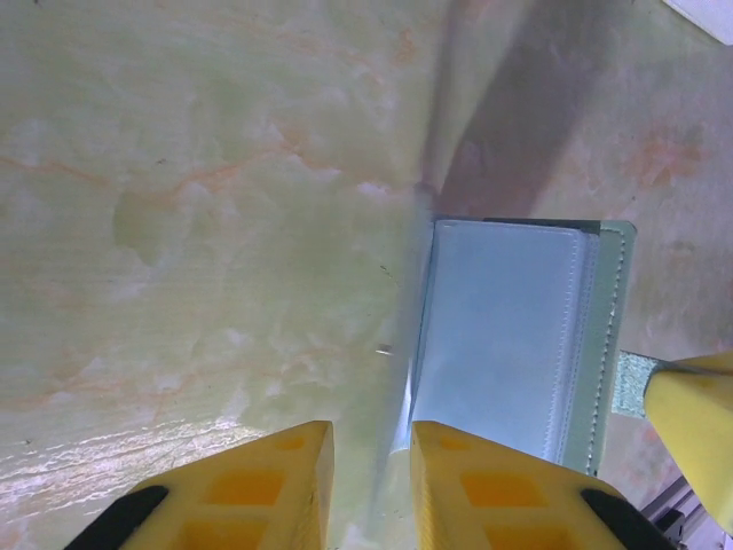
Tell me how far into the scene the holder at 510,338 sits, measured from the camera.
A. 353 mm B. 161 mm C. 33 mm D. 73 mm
B.
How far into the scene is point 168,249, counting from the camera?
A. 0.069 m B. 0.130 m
B.
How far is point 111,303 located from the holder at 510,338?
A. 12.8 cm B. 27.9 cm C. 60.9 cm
A.
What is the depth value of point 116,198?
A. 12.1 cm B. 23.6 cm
A.
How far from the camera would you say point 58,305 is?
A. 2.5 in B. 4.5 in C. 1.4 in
B.
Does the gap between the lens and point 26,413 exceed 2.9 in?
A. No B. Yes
B.
